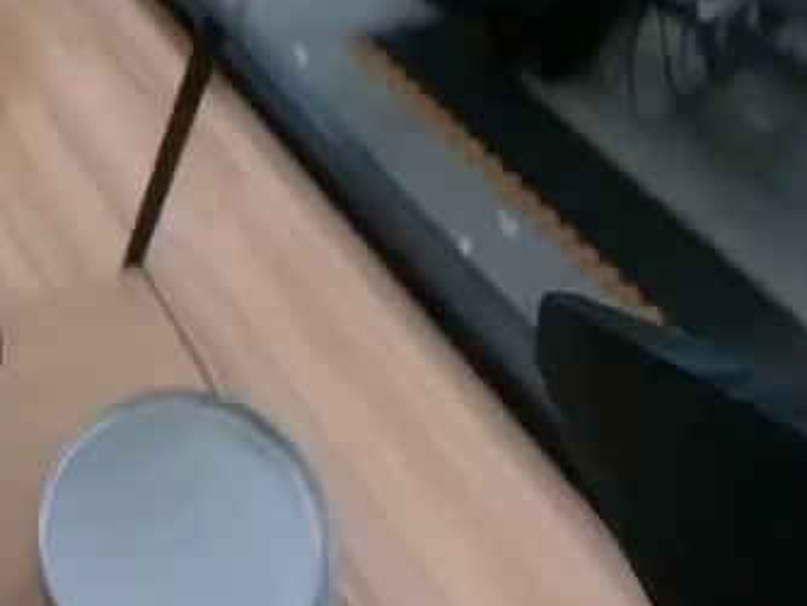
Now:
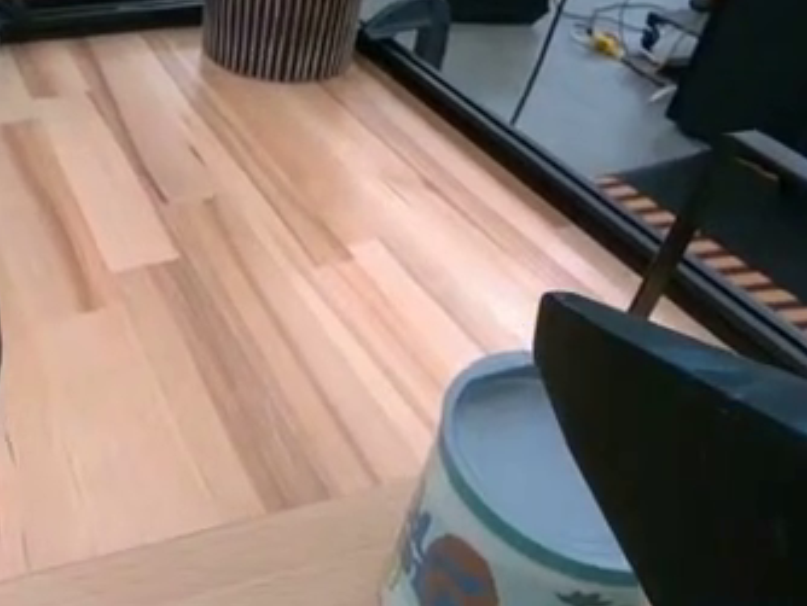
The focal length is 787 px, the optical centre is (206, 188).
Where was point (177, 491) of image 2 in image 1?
out of view
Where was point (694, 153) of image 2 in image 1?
[430, 18]
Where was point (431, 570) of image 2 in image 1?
out of view
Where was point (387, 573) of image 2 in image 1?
out of view
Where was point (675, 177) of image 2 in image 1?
[411, 39]
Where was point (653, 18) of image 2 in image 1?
out of view
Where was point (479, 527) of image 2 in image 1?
out of view
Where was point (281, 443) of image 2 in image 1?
out of view
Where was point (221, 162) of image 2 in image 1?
out of view
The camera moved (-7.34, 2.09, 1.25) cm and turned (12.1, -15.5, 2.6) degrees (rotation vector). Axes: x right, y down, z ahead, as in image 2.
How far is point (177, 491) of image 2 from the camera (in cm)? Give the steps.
Same point in image 1: out of view, so can't triangulate
Depth ~ 32.2 cm
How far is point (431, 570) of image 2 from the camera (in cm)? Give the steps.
Same point in image 1: out of view, so can't triangulate
Depth ~ 20.9 cm
